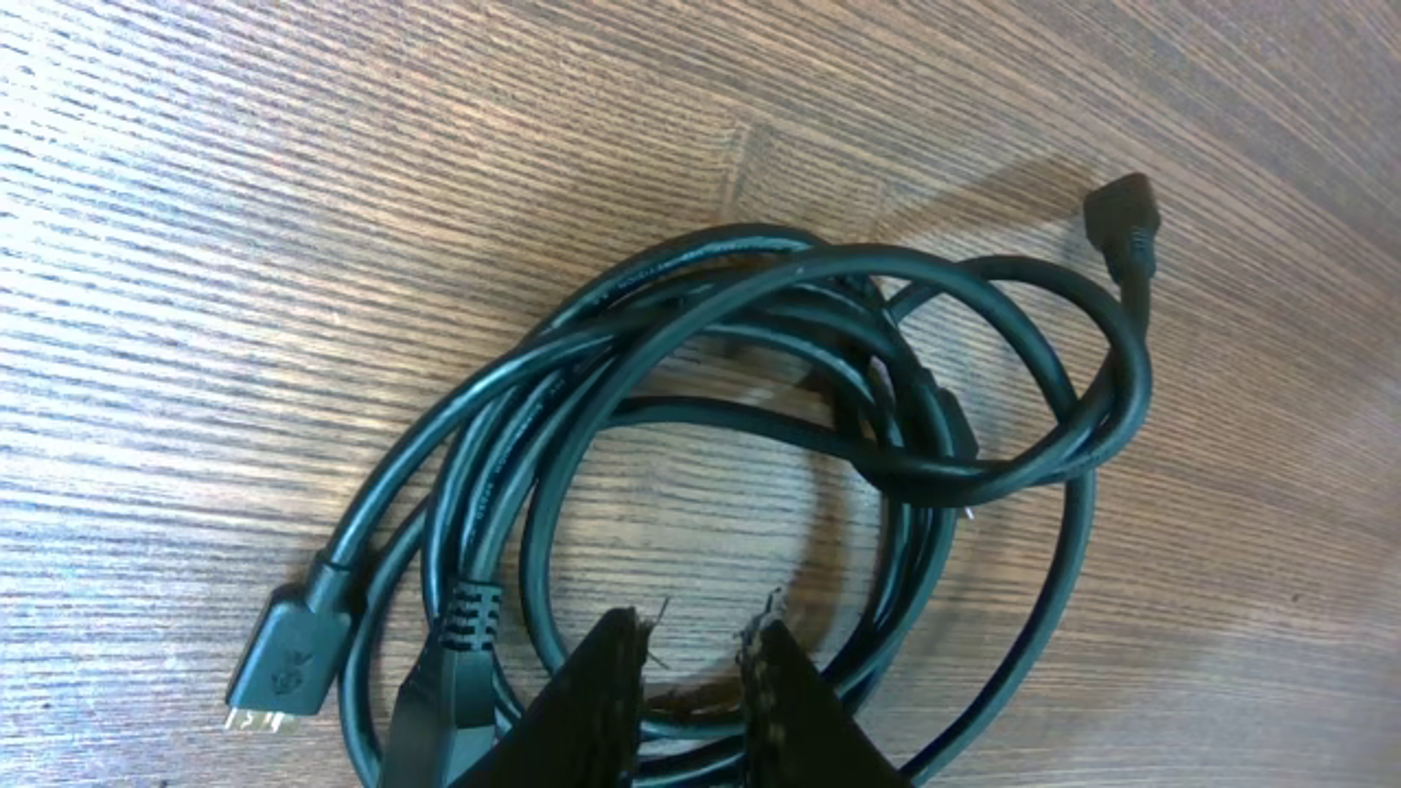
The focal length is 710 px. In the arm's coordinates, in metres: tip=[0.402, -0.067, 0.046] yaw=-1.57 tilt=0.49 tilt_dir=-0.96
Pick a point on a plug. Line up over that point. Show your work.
Plug: at (294, 655)
Spot straight below the gripper: (582, 508)
Offset right in the image ≈ -0.054 m
Offset up in the image ≈ -0.017 m
Image right, in the arm's axes = (cos(yaw), sin(yaw)) = (cos(-1.57), sin(-1.57)) = (0.001, -1.000)
Image up, in the arm's axes = (-sin(yaw), cos(yaw)) = (1.000, 0.001)
Move = offset right · image right + offset up · image up = -0.054 · (0.001, -1.000) + (-0.017) · (1.000, 0.001) = (-0.017, 0.054) m
Goal = tip + move = (0.402, -0.067) + (-0.017, 0.054) = (0.385, -0.013) m
Distance to move = √((-0.017)² + 0.054²) = 0.057 m
Lined up to begin with (within 0.02 m)? 0.057 ≥ 0.02, so no
